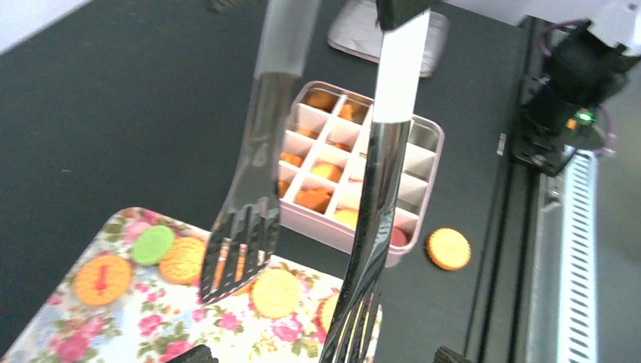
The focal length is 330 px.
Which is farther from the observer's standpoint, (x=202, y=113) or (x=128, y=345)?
(x=202, y=113)

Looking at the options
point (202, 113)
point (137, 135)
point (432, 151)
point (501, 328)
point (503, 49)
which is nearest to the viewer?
point (501, 328)

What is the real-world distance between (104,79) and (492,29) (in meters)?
0.68

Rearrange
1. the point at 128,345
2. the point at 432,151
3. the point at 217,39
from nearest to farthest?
the point at 128,345, the point at 432,151, the point at 217,39

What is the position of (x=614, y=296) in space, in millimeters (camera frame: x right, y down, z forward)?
(331, 128, 369)

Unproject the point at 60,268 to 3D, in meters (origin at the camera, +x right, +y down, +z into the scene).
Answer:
(-0.264, 0.084, 0.326)

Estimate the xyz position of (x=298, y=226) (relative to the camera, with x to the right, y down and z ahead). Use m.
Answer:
(-0.027, 0.046, 0.361)

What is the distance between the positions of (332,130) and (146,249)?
245mm

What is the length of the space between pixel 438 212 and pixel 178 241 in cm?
30.1

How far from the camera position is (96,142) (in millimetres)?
407

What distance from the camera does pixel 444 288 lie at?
357mm

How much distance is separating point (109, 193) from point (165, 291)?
0.14 meters

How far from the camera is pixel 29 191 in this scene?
364 millimetres

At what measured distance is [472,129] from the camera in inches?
19.18

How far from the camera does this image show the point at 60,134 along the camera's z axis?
40.8cm

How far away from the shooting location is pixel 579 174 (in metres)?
0.46

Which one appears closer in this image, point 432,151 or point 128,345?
point 128,345

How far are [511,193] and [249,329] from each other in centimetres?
36.4

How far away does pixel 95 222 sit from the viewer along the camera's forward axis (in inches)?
13.91

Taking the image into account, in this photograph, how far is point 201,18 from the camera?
1.842 feet

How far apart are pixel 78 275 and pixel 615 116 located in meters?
0.77

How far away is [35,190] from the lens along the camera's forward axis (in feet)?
1.20

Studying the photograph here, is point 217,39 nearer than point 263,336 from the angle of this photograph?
No
